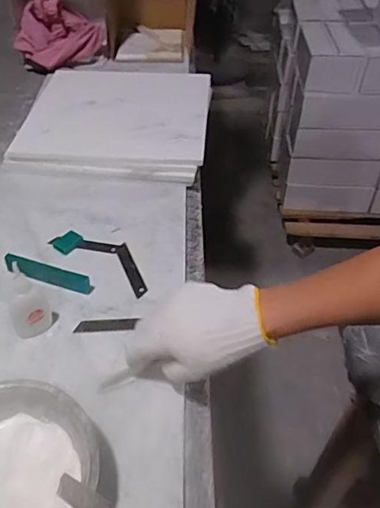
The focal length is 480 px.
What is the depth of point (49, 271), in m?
0.592
